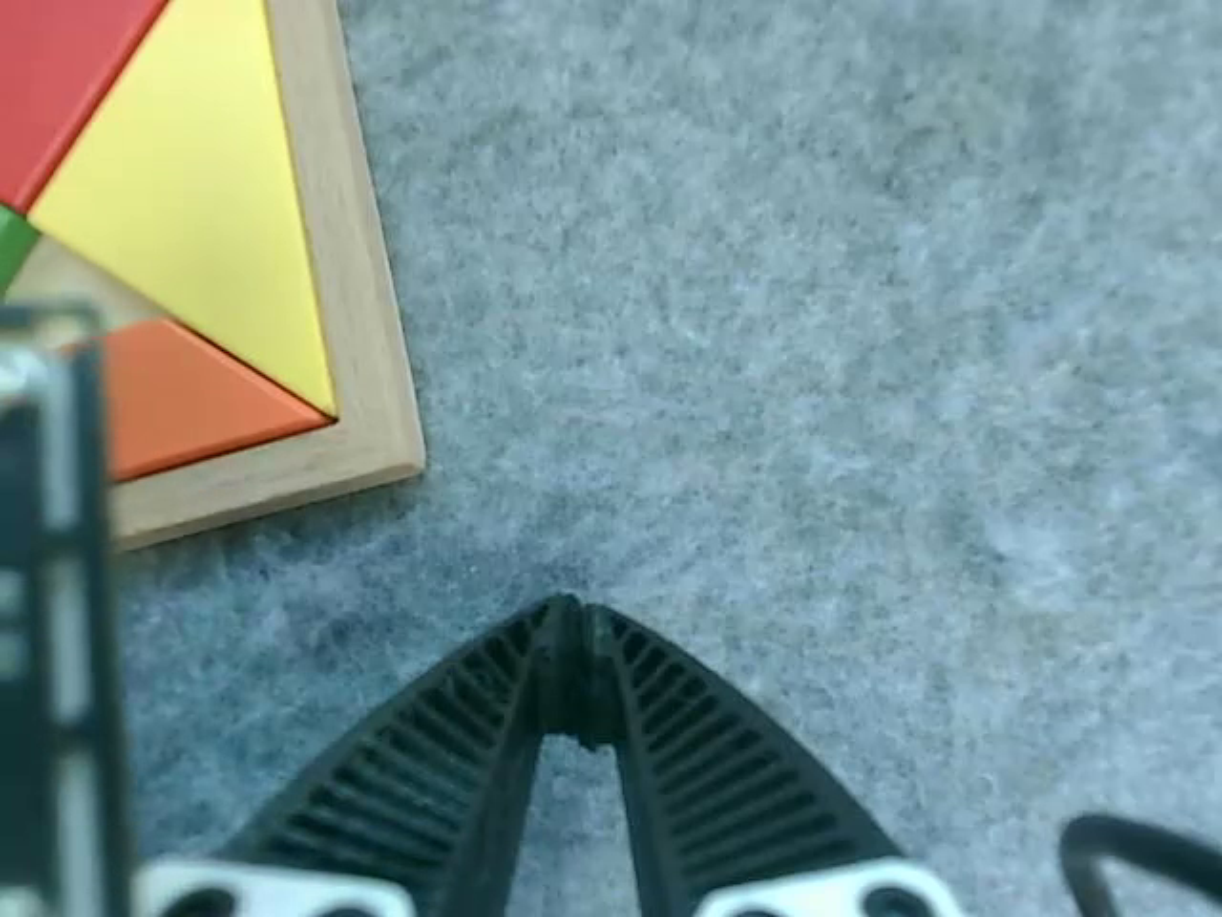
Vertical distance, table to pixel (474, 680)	32 millimeters.
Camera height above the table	138 millimeters.
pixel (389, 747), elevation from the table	44 millimeters.
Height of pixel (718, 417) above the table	0 millimeters.
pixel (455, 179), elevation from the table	0 millimeters.
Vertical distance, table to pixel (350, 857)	56 millimeters.
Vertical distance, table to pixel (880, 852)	49 millimeters.
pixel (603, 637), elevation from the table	20 millimeters.
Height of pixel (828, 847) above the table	48 millimeters.
